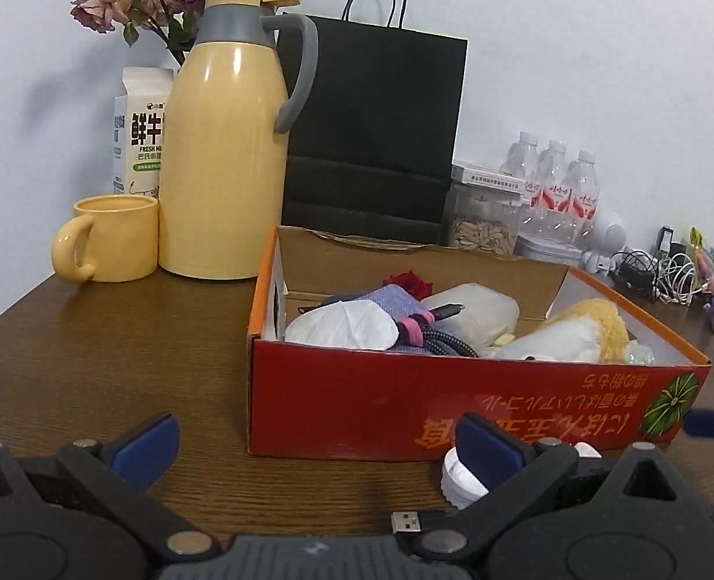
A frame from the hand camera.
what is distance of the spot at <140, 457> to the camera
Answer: About 4.0 in.
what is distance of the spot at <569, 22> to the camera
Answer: About 23.8 in.
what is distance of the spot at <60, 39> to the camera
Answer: About 20.2 in.
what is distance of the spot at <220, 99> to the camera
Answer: About 14.8 in.
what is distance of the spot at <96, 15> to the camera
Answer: About 13.2 in.
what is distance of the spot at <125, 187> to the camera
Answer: About 18.1 in.
